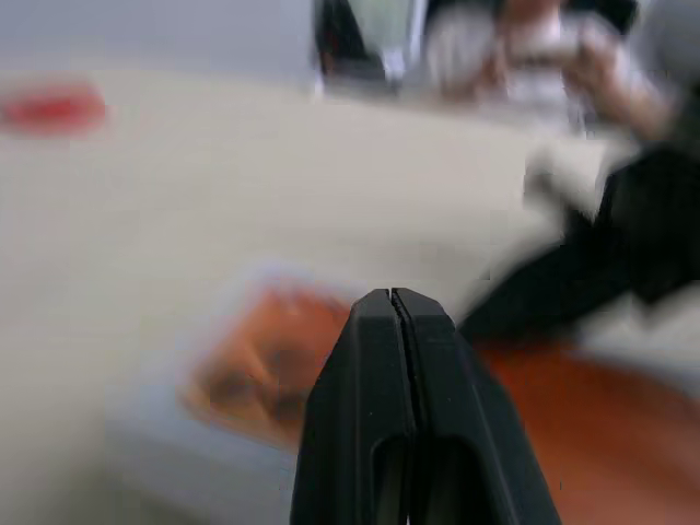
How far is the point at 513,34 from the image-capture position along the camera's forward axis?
0.902 m

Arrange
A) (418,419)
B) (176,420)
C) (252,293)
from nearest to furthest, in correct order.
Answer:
1. (418,419)
2. (176,420)
3. (252,293)

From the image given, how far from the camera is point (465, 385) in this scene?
6.3 cm

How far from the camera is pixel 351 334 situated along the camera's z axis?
73 mm

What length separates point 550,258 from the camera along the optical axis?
0.478ft

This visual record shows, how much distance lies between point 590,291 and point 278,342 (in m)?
0.112

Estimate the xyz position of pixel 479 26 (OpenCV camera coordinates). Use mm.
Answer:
(279, -514, 922)

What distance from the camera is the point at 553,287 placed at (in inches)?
5.55

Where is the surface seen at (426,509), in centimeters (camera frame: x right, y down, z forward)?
(1.1, 3.5, 6.1)

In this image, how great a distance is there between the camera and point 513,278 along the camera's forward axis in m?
0.150

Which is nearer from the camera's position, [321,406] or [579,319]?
[321,406]

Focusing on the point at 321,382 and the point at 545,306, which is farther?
the point at 545,306

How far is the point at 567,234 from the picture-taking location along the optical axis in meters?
0.149

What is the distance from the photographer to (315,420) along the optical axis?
0.062 metres

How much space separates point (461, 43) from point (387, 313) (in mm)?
1002

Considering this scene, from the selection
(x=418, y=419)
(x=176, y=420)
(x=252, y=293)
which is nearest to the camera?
(x=418, y=419)

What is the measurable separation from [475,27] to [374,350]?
1038 mm

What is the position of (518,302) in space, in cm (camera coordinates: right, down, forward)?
(5.7, 1.3, 14.5)

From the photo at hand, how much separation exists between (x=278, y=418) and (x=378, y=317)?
0.272 feet

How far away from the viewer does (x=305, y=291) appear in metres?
0.201

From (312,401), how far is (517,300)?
0.101m

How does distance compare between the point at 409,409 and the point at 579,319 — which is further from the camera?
the point at 579,319

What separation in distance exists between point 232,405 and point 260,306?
54 mm
